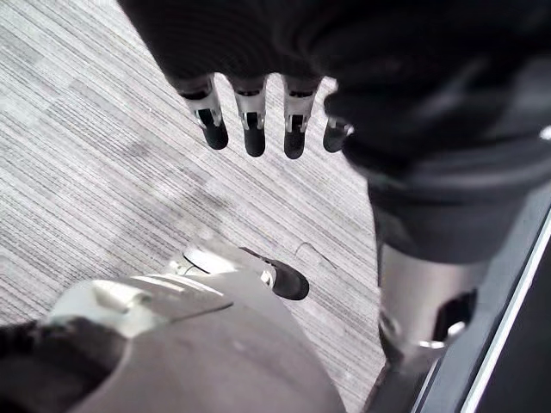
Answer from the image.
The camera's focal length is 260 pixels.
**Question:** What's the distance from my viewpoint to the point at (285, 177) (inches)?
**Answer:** Around 24 in.

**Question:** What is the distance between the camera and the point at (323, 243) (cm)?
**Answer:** Around 62 cm.

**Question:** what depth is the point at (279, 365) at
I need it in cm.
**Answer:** Around 12 cm.

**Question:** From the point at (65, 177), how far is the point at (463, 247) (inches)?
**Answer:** Around 26 in.

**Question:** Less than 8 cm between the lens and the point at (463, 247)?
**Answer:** Yep.

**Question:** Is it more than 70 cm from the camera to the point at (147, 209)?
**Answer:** Nope.

